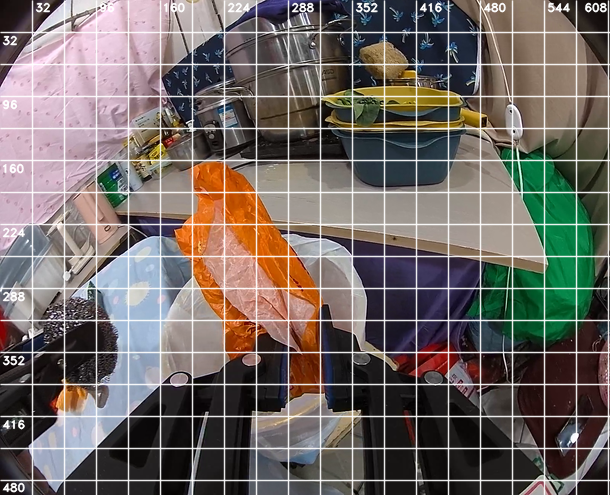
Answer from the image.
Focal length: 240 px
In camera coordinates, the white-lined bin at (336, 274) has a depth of 28.3 cm.
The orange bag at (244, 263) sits 10.0 cm from the camera.
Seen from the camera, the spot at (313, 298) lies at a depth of 10.0 cm.
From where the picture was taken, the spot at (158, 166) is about 78.9 cm away.
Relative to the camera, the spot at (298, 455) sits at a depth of 19.3 cm.
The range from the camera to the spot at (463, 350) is 58.2 cm.
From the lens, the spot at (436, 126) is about 23.9 cm away.
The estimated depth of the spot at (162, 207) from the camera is 55.2 cm.
